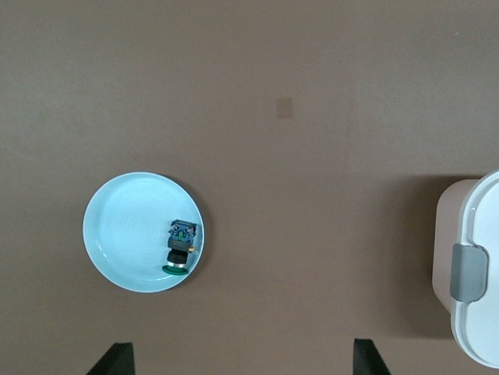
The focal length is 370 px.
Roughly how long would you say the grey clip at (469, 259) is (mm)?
62
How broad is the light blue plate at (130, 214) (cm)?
18.4
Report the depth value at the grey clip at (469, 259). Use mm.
406
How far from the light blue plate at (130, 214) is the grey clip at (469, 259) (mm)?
466
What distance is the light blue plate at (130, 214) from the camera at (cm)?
57.0
